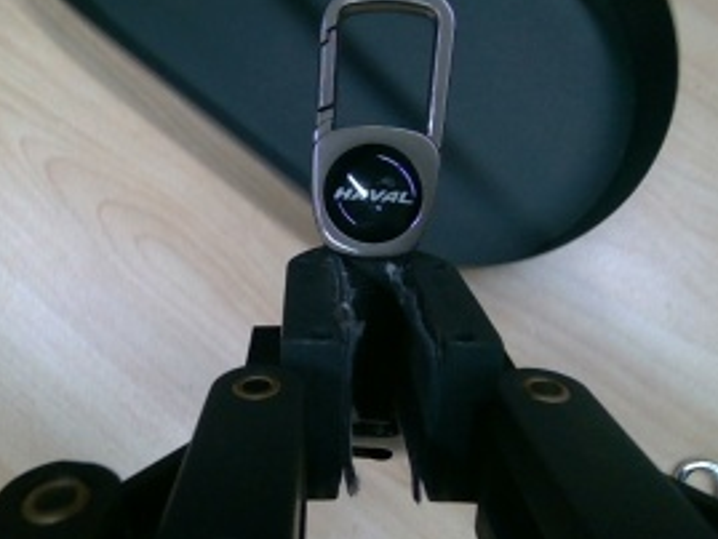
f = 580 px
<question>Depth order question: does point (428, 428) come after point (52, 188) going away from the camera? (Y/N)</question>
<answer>N</answer>
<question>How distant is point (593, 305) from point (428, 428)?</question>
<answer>About 189 mm, straight-line.</answer>
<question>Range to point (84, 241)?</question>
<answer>Maybe 236 mm.</answer>
